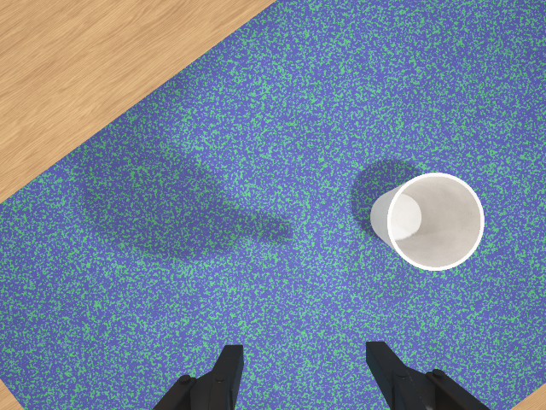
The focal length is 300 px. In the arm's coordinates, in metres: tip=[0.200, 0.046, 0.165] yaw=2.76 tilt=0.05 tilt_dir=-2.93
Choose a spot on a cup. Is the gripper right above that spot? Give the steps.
Cup: at (430, 220)
Where the gripper would land: (284, 270)
Gap right in the image ≈ 0.161 m
Gap up in the image ≈ 0.052 m
Image right, in the arm's axes = (cos(yaw), sin(yaw)) = (cos(2.76), sin(2.76)) = (-0.928, 0.372)
Image up, in the arm's axes = (-sin(yaw), cos(yaw)) = (-0.372, -0.928)
Move = gap right × image right + gap up × image up = 0.161 × (-0.928, 0.372) + 0.052 × (-0.372, -0.928) = (-0.169, 0.012) m
Goal = tip + move = (0.200, 0.046) + (-0.169, 0.012) = (0.031, 0.058) m
Distance to move = √((-0.169)² + 0.012²) = 0.169 m
Lined up (within 0.02 m)? 0.169 ≥ 0.02, so no
